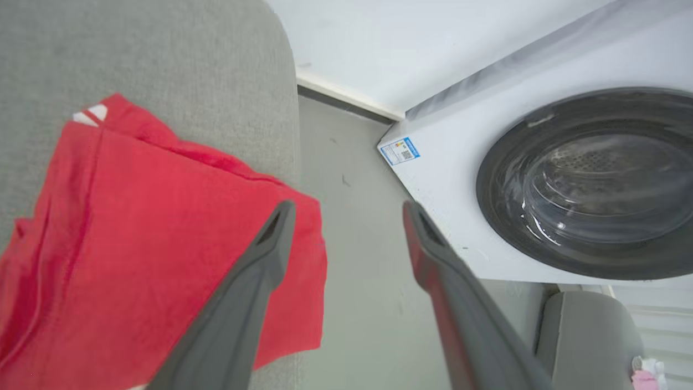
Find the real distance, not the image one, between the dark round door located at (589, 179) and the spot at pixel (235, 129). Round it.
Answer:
Just about 0.64 m.
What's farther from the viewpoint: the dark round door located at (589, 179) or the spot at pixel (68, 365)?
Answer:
The dark round door located at (589, 179) is the farther one.
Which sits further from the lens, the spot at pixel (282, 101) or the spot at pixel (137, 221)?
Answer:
Farther: the spot at pixel (282, 101)
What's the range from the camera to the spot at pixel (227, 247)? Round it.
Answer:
The spot at pixel (227, 247) sits about 0.18 m away.
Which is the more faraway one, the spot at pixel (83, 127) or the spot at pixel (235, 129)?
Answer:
The spot at pixel (235, 129).
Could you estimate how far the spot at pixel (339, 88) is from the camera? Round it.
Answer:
I'd say 0.67 m.
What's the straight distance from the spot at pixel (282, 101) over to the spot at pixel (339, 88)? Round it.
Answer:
That's roughly 0.44 m.
